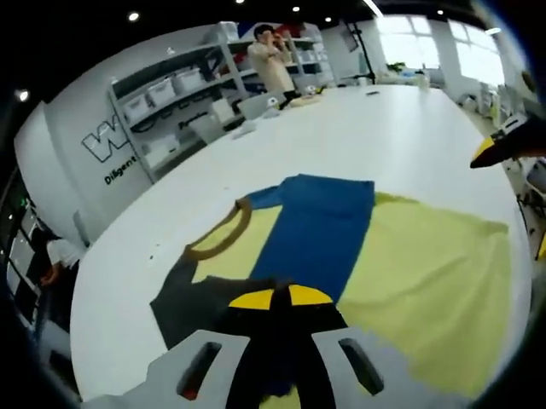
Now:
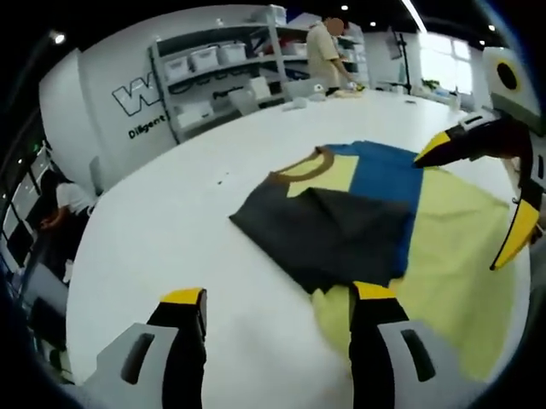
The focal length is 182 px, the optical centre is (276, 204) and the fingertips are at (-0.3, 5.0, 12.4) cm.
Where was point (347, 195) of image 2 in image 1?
[241, 284]
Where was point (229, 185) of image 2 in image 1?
[157, 260]
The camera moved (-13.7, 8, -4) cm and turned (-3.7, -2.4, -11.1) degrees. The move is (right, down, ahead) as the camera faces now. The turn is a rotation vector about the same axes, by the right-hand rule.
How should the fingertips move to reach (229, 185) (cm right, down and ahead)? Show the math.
In image 1: (157, 260)
Lens distortion: too large to triangulate
Depth ~ 32.9 cm
Right of the camera ~ -8.9 cm
Down from the camera ~ -3.5 cm
From the fingertips = (right, down, depth) - fingertips = (-8.9, -3.5, 32.9) - (-0.3, 5.0, 12.4) = (-8.6, -8.5, 20.5) cm
Is that point where the fingertips would close? no
